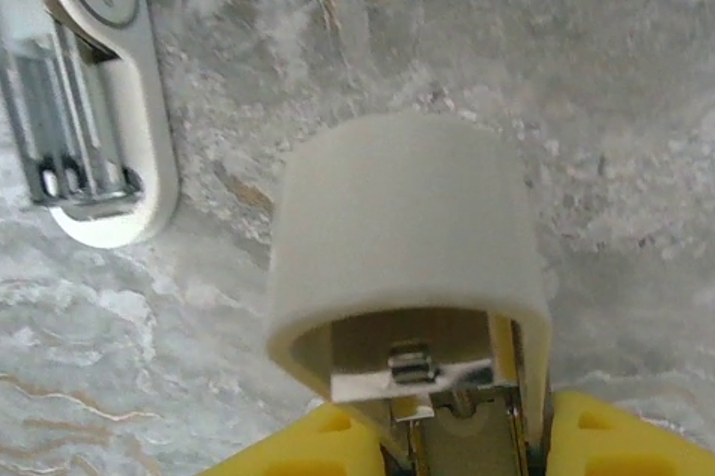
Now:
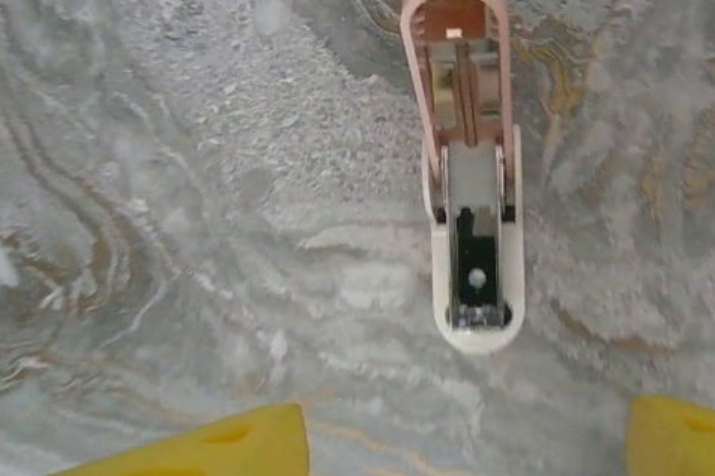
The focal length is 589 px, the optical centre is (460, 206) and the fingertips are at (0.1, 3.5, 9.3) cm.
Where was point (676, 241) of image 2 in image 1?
[364, 55]
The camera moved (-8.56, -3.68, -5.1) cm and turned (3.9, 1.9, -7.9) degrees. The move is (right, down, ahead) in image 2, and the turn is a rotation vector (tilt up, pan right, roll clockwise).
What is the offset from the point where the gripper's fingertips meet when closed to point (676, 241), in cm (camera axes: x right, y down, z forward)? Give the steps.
Match in image 1: (364, 55)
Lens distortion: small
Corrected for the turn = (364, 55) rotated by (-3.9, -1.9, 7.9) degrees = (364, 83)
Shift in x = 364 − 676 = -312 px
Pixels from centre = 364 − 460 = -96 px
Depth = (focal length × move right − pixels from centre × move ahead) / shift = (589 × (-8.56) − (-96) × (-5.1)) / (-312) = (-5041.84 − 489.6) / (-312) = -5531.44 / (-312) = 17.7 cm
Right of the camera = (x − centre x) × depth / focal length = (676 − 460) × 17.7 / 589 = 6.5 cm
Down from the camera = (y − centre y) × depth / focal length = (241 − 206) × 17.7 / 589 = 1.1 cm
Offset = (right, down, depth) − fingertips = (6.5, 1.1, 17.7) − (0.1, 3.5, 9.3) = (6.4, -2.4, 8.4) cm
Between the fingers? no
